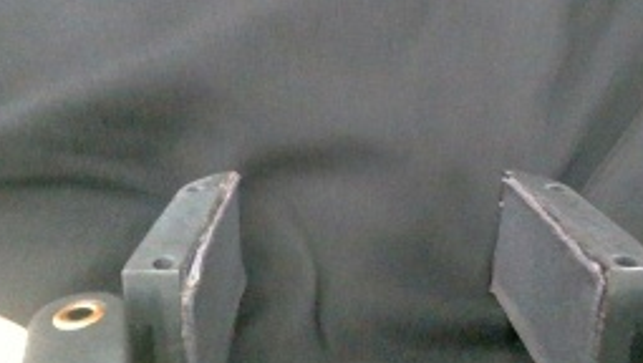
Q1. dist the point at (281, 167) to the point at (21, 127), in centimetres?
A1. 6.1cm.

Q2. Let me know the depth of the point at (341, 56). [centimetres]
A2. 14.1cm.

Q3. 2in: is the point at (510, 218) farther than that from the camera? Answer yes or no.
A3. Yes.

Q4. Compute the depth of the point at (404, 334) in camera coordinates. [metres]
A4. 0.118m.

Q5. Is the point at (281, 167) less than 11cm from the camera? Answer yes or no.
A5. No.

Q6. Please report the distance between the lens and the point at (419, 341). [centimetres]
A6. 11.8cm.

